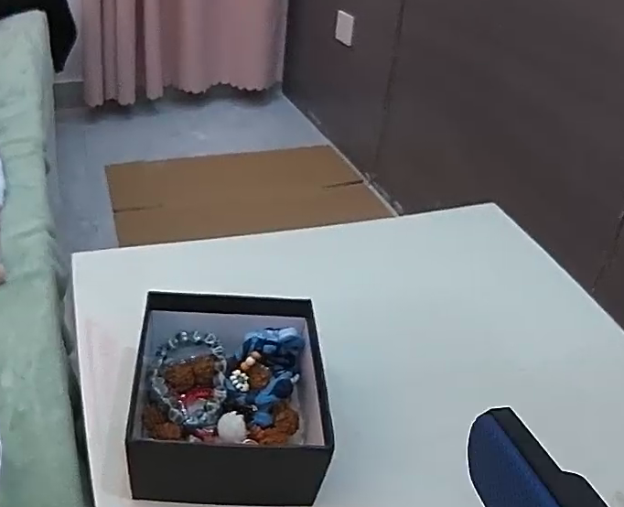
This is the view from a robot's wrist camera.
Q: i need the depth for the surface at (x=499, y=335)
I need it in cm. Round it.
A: 44
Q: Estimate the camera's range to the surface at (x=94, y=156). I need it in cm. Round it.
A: 152
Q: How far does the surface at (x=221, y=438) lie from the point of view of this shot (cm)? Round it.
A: 30
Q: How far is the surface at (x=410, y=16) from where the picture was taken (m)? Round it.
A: 1.25
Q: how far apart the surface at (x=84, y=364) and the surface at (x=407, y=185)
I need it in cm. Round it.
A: 113
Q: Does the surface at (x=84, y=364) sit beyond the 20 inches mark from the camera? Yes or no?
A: no
